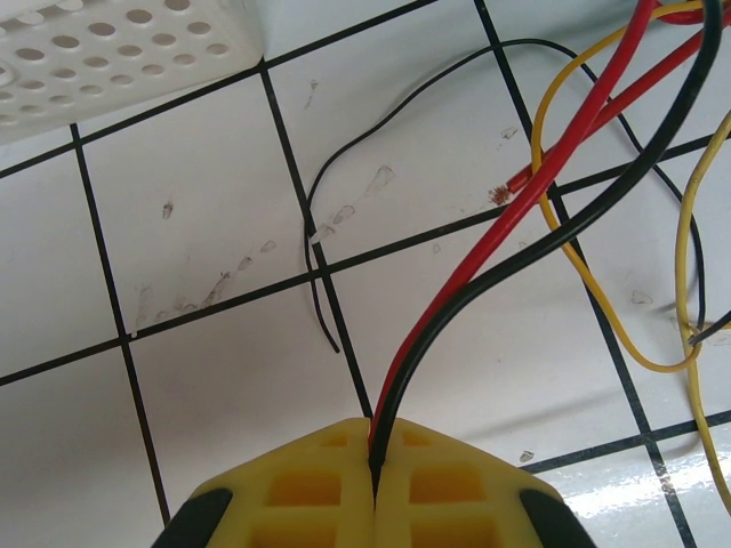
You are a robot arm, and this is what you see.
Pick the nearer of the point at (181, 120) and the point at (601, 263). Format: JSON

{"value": "point at (601, 263)"}

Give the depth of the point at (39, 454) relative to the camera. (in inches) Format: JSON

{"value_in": 8.2}

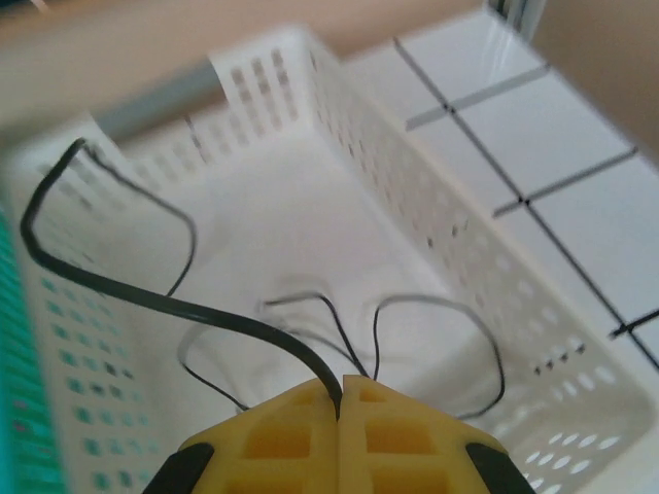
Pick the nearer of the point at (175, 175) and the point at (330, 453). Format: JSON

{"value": "point at (330, 453)"}

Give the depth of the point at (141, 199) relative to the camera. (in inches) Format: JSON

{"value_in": 11.6}

